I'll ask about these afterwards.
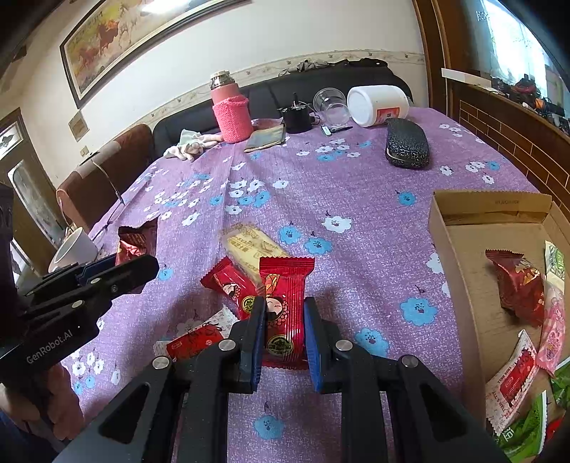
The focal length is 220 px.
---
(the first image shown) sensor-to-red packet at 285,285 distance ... 12.3 centimetres.
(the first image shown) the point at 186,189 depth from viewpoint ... 35.9 centimetres.
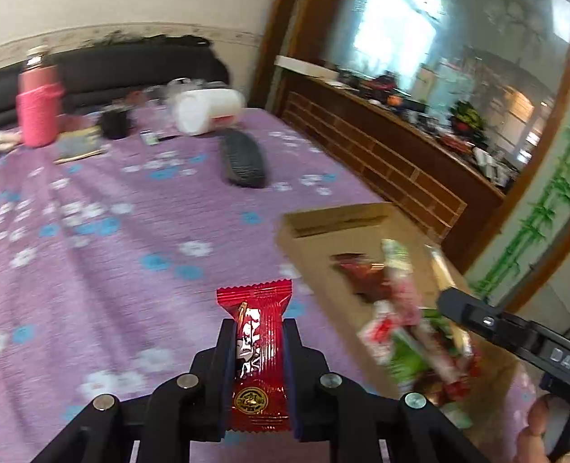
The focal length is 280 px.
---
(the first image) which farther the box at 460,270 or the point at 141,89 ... The point at 141,89.
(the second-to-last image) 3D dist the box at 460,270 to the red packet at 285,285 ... 11.1 centimetres.
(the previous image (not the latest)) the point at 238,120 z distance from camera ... 44.2 centimetres.
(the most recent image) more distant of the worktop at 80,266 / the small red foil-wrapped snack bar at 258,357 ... The worktop.
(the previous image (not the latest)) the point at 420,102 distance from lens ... 112.7 centimetres.
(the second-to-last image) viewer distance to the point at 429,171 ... 22.4 centimetres.
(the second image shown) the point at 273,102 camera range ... 147.6 centimetres.
